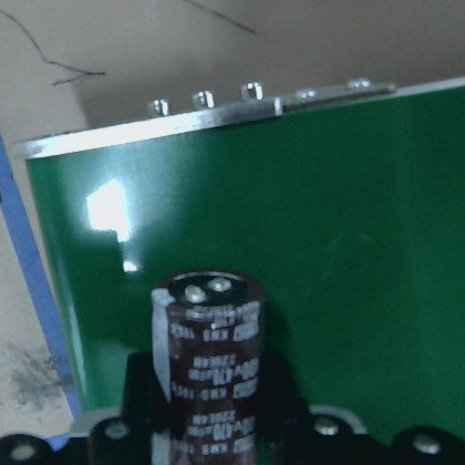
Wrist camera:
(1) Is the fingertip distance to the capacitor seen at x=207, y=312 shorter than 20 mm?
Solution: No
